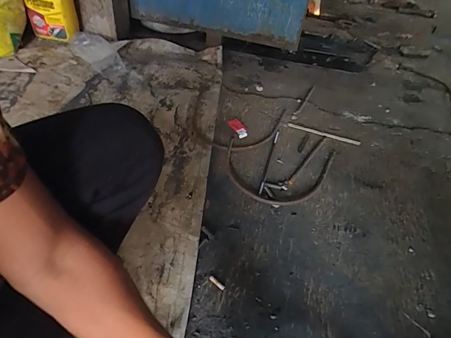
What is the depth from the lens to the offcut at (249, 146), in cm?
104.3
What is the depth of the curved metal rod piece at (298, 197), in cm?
87.1
